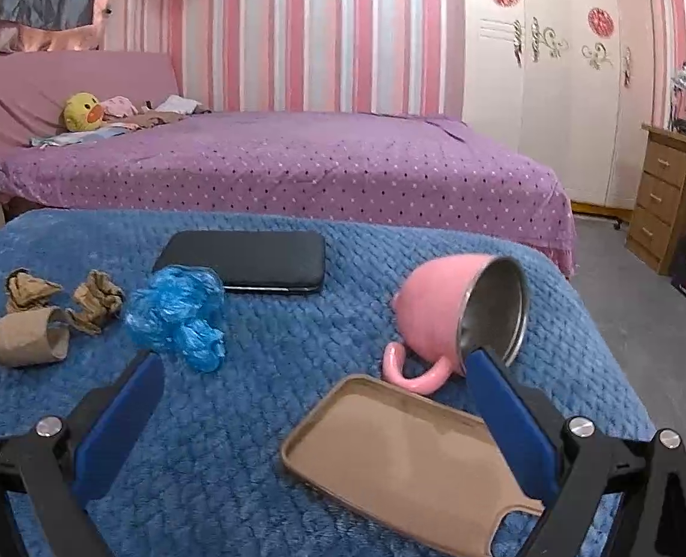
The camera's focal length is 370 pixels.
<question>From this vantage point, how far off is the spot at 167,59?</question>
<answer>From the viewpoint of this photo, the spot at 167,59 is 2.44m away.</answer>
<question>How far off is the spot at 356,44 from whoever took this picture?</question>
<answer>Seen from the camera, the spot at 356,44 lies at a depth of 2.39m.</answer>
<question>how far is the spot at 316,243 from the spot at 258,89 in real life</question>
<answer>A string stretched from the spot at 258,89 to the spot at 316,243 would measure 2.77m.</answer>
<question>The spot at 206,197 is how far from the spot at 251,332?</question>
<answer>The spot at 206,197 lies at a distance from the spot at 251,332 of about 0.79m.</answer>
